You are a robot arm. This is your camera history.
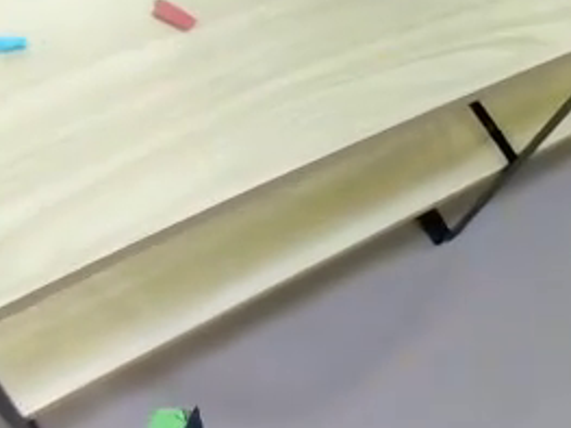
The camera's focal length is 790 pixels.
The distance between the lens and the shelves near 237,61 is 357 millimetres.
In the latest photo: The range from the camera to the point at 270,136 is 344 millimetres.
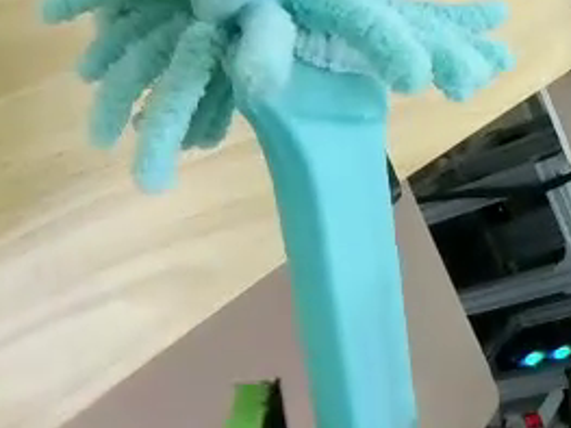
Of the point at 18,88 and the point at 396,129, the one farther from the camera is the point at 396,129.
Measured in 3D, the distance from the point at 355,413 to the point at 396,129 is 224 millimetres.
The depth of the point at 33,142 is 211 millimetres.
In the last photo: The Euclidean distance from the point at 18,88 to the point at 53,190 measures 30 millimetres.
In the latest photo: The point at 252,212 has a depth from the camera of 266 millimetres.
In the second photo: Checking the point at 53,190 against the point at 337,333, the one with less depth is the point at 337,333.
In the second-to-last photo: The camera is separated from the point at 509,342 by 700 millimetres.
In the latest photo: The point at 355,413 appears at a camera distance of 127 millimetres.
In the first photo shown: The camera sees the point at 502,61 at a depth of 390 millimetres.
